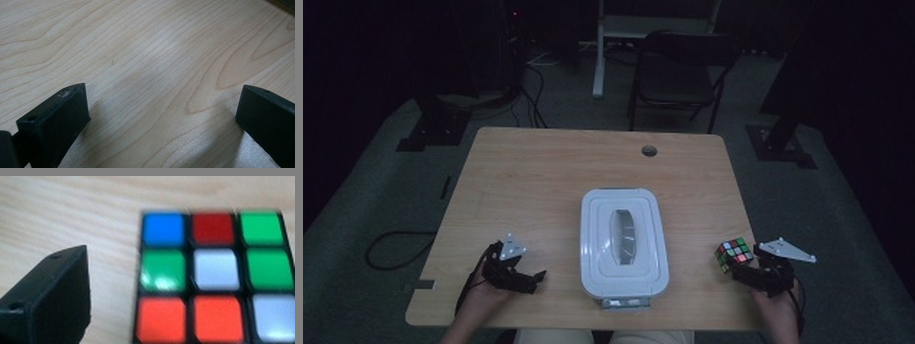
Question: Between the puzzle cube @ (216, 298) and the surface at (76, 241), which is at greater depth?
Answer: The surface at (76, 241) is further.

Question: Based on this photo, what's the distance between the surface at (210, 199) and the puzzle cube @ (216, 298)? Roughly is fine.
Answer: Looks like 11 cm.

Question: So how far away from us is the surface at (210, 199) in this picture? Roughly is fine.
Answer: Close to 21 cm.

